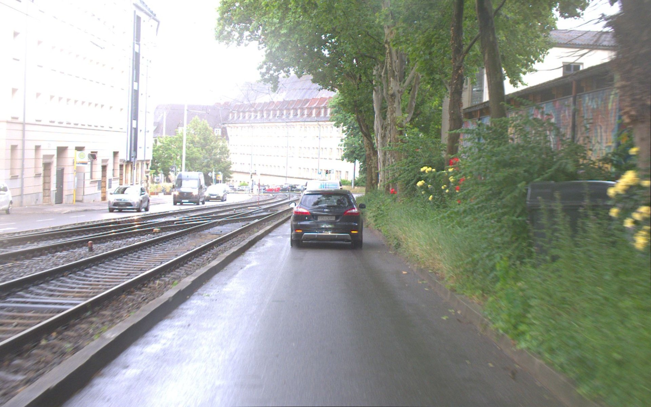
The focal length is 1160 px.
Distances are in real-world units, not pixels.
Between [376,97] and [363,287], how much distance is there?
51.2 meters

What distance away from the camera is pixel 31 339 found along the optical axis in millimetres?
12919

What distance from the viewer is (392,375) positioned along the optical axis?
34.4 feet

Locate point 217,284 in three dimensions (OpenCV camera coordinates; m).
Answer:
(-1.68, 1.34, 18.38)

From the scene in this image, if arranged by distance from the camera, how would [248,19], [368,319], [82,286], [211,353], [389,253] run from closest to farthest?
[211,353]
[368,319]
[82,286]
[389,253]
[248,19]

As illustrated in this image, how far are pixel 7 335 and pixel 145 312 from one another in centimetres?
208

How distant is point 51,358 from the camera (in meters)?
11.2

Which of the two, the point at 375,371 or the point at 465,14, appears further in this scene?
the point at 465,14

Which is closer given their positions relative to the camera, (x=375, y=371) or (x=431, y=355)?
(x=375, y=371)

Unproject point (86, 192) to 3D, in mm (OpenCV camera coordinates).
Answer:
(-14928, -407, 73151)

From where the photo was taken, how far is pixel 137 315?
14747 mm

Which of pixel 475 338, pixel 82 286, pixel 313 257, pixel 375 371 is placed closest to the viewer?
pixel 375 371

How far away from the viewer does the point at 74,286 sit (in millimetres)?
18272

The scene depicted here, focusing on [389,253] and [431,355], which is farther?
[389,253]

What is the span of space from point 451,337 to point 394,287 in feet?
19.1

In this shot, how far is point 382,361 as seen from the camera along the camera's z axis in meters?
11.2

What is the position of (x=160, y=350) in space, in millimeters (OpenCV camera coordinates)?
(-1644, 1517, 11754)

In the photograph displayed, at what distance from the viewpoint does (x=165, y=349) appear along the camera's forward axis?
11.8 m

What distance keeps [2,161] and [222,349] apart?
4927 centimetres

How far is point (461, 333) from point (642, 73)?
382 centimetres

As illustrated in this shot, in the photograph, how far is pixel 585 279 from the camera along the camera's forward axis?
33.3 feet

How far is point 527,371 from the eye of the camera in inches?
391

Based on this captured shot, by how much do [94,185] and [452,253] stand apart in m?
62.4
